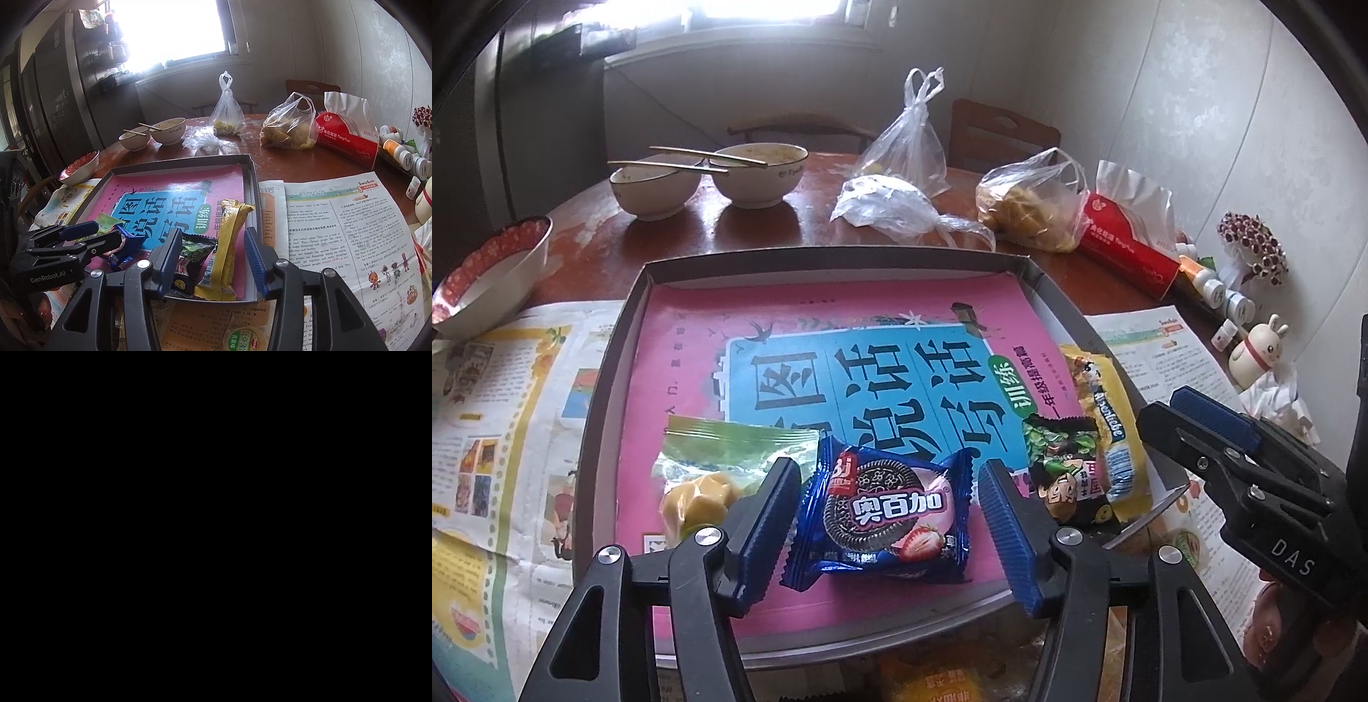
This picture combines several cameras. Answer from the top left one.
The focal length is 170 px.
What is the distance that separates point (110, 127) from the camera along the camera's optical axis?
86.9cm

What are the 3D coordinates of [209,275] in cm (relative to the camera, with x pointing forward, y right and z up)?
(13.3, -0.4, -7.7)

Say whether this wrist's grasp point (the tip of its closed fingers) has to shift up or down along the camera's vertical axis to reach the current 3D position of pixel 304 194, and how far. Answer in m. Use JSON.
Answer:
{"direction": "up", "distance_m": 0.029}

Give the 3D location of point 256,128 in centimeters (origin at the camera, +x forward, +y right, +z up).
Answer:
(48.1, 13.2, 18.7)

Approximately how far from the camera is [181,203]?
0.808 feet

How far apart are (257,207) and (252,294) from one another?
0.100m

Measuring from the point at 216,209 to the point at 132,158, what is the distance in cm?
36.0

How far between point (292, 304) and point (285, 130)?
36.0 centimetres

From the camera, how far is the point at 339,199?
20.9cm

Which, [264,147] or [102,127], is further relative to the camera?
[102,127]

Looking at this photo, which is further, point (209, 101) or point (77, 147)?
point (209, 101)

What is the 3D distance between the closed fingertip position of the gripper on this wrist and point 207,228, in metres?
0.077

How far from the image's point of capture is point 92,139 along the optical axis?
2.446ft

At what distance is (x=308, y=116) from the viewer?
12.18 inches

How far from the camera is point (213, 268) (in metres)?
0.134

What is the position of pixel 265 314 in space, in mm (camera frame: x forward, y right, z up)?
(121, 49, -122)

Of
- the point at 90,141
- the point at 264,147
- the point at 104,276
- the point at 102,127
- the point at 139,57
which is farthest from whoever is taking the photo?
the point at 139,57

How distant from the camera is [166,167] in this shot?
12.14 inches

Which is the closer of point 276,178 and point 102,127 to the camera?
point 276,178

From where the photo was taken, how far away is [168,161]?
30.2 cm

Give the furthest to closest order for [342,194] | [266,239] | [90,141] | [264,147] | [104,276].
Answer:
[90,141] → [264,147] → [342,194] → [266,239] → [104,276]

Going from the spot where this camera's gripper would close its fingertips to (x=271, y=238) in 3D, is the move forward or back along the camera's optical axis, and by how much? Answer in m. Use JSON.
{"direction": "forward", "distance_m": 0.057}

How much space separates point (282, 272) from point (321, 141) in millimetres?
384

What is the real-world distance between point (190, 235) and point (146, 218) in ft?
0.319

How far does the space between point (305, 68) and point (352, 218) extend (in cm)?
126.8

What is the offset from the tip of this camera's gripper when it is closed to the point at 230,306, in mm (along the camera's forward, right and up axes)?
(5, 15, -80)

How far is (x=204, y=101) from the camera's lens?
1.160 meters
